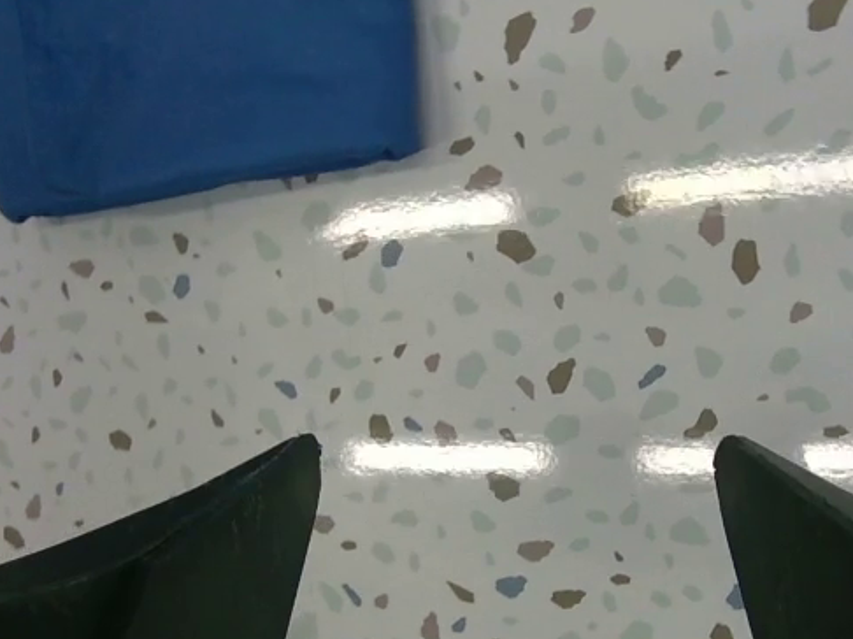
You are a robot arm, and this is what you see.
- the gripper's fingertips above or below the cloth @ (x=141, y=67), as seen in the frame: Below.
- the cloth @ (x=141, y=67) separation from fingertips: 14.0 inches.
